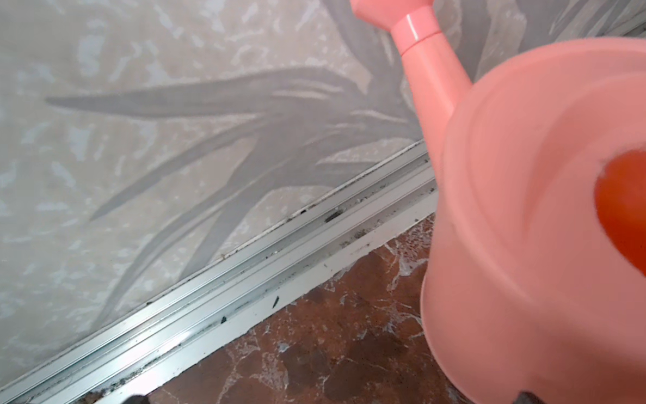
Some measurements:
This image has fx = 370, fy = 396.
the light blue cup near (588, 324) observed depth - light blue cup not visible
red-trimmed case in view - false
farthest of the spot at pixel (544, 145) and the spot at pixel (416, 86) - the spot at pixel (416, 86)
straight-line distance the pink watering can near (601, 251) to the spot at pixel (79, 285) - 278 millimetres
